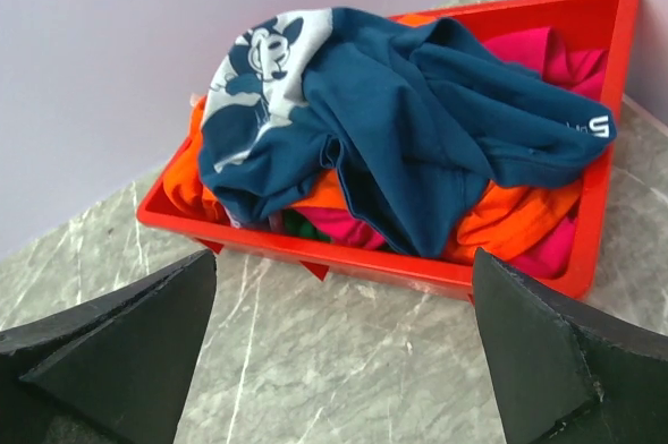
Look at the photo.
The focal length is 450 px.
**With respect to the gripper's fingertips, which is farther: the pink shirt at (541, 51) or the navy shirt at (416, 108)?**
pink shirt

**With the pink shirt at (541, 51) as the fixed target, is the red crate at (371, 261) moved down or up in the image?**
up

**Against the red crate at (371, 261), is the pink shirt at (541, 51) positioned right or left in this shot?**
right

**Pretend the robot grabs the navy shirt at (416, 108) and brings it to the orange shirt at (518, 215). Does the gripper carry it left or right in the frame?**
right

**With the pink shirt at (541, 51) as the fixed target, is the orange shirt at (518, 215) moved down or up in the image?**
up

